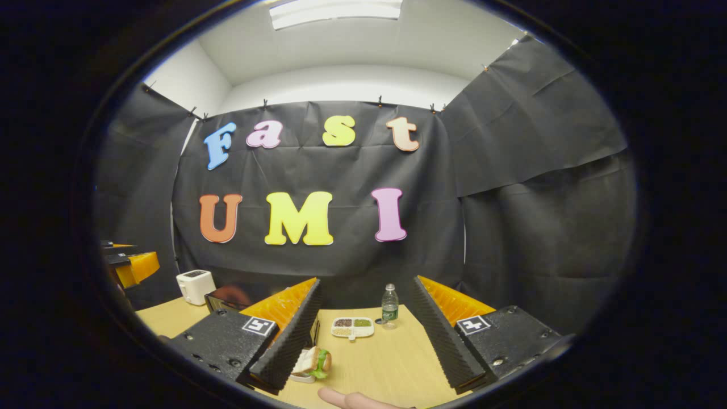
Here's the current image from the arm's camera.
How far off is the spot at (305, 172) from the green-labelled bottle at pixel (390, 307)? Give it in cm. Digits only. 84.3
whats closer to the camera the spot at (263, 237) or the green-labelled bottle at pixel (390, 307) green-labelled bottle at pixel (390, 307)
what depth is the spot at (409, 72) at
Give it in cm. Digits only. 127.2
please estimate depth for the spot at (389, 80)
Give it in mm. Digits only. 1241
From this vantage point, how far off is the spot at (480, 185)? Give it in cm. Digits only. 81.7
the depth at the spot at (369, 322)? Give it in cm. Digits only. 59.9
